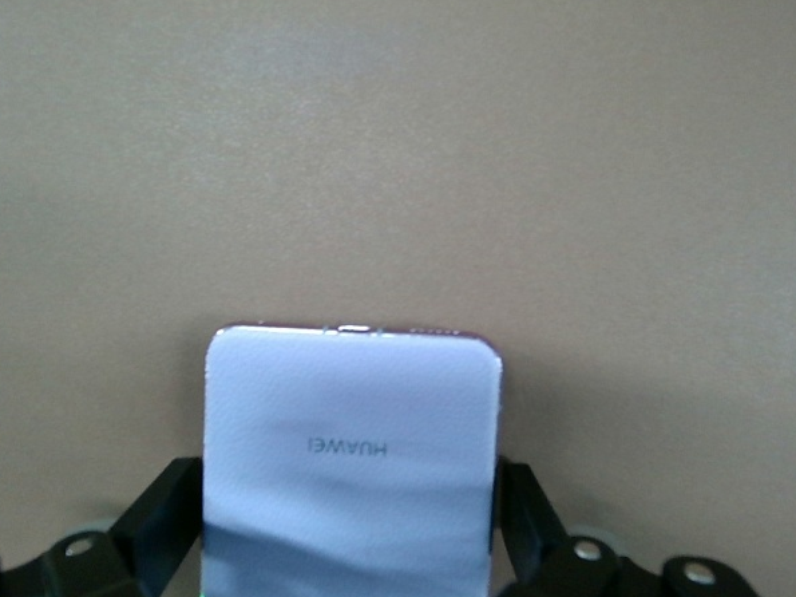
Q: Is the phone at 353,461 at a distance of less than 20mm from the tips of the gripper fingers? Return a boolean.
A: false
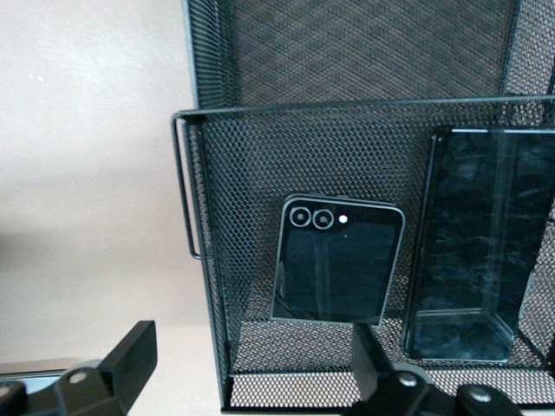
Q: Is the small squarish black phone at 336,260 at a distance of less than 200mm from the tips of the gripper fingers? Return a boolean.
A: true
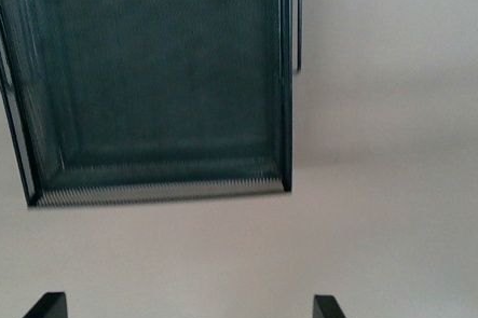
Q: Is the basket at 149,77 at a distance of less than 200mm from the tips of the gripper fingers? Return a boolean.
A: false
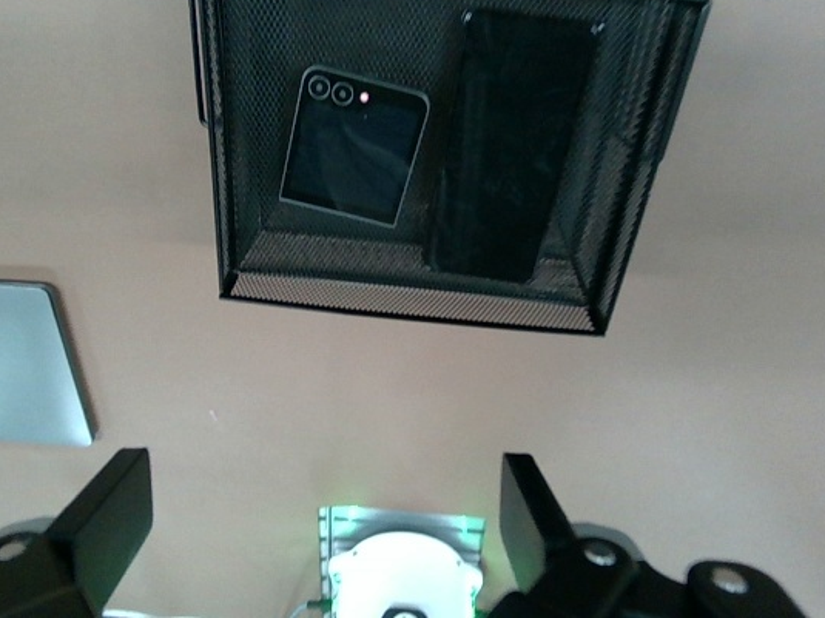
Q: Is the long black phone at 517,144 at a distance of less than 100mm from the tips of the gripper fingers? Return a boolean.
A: false
